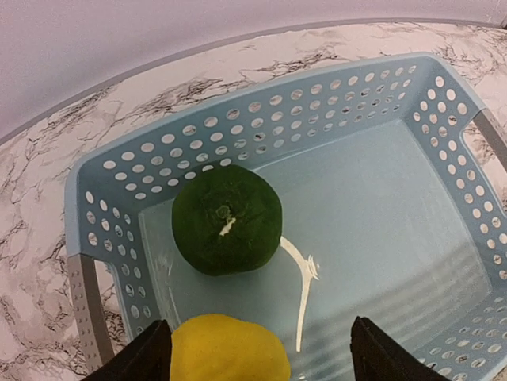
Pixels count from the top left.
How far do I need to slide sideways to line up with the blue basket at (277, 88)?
Right: 11 mm
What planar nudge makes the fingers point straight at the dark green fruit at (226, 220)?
Left: 20 mm / up: 11 mm
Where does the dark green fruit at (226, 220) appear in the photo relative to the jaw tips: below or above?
Above
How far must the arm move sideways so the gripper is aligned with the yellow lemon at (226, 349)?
Left: 18 mm
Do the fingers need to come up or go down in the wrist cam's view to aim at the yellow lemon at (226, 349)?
Down
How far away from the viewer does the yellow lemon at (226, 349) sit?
~125 mm
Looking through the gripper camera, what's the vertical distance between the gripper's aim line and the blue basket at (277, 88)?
Up: 83 mm
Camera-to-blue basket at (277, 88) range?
~160 mm
